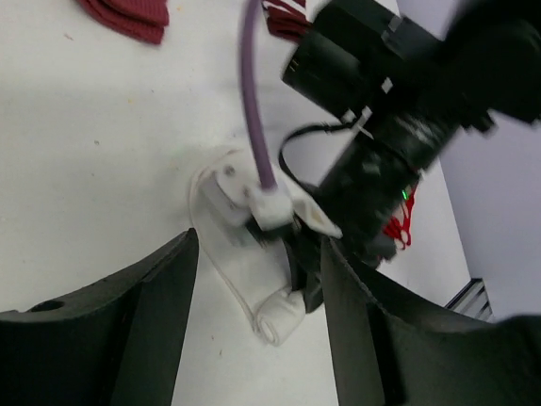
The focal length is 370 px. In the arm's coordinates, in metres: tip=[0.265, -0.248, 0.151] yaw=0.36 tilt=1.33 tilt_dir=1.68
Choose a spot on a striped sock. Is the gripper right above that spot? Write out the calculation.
Striped sock: pixel (125, 0)
Where the gripper would land: (117, 273)
Error right in the image: about -0.036 m, ignoring height (the point only appears right of the landing spot because of the viewpoint)
Error up in the image: about 0.194 m
Image right, in the arm's axes = (cos(yaw), sin(yaw)) = (cos(0.36), sin(0.36)) = (0.936, 0.352)
Image up, in the arm's axes = (-sin(yaw), cos(yaw)) = (-0.352, 0.936)
Move = error right * image right + error up * image up = -0.036 * (0.936, 0.352) + 0.194 * (-0.352, 0.936) = (-0.102, 0.169) m
Target = tip + move = (0.265, -0.248) + (-0.102, 0.169) = (0.163, -0.079) m
Length of the move = sqrt((-0.102)^2 + 0.169^2) = 0.197 m
Lined up (within 0.02 m)? 0.197 >= 0.02, so no
